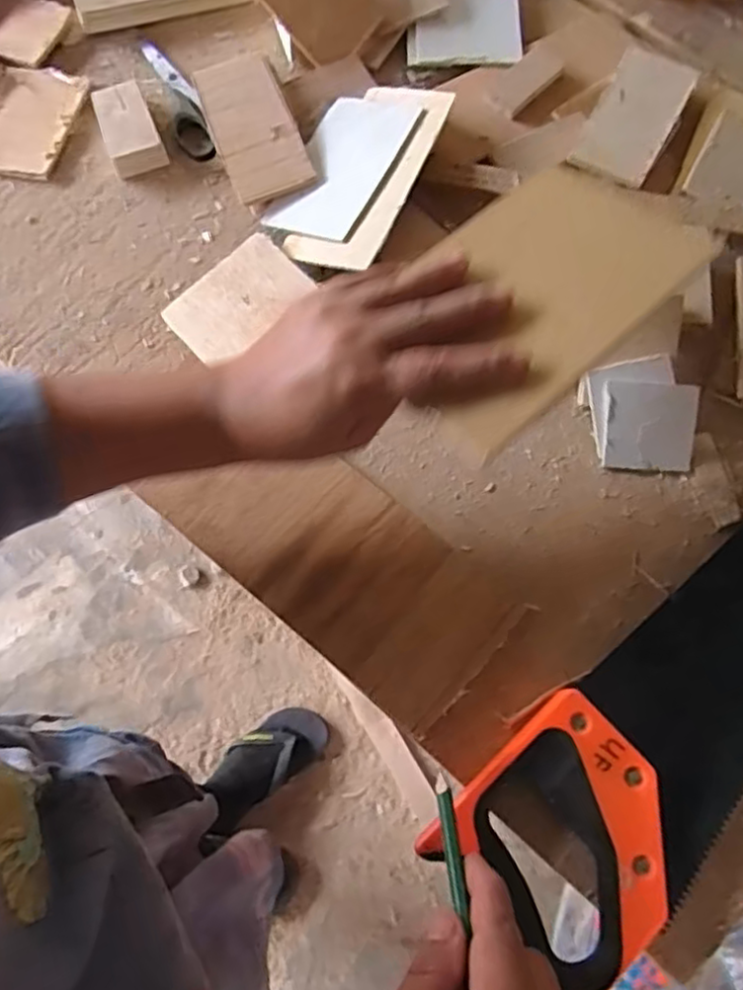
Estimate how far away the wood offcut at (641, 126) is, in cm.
49.6
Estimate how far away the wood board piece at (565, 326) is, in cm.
34.6
